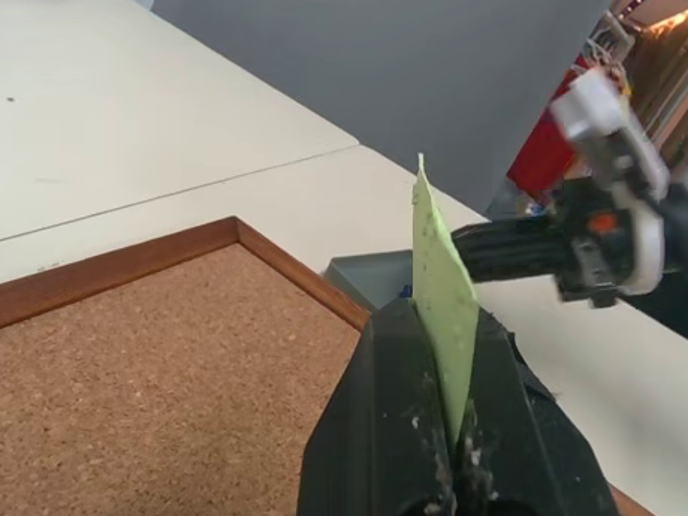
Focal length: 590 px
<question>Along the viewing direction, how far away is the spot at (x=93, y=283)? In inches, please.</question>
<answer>9.7 inches</answer>
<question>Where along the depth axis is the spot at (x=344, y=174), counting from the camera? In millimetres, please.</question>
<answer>526 millimetres</answer>
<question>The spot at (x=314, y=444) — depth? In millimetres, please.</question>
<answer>65 millimetres</answer>
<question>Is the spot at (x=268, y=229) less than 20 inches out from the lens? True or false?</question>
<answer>true</answer>
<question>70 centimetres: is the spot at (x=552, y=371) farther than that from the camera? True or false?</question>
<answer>false</answer>
